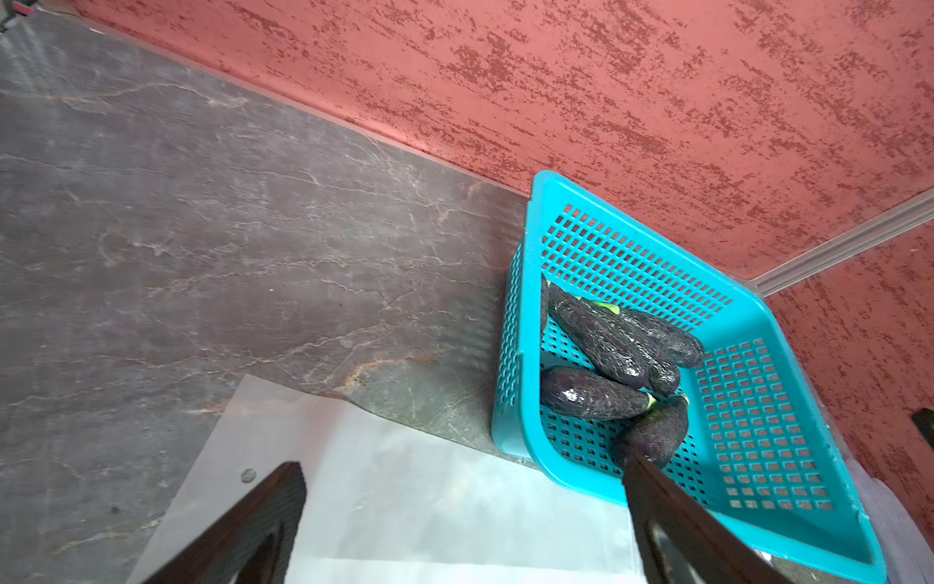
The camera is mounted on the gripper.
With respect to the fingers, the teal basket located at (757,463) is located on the right.
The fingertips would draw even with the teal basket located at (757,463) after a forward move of 16.4 cm.
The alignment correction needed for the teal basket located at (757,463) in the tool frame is 30.5 cm right and 21.6 cm down.
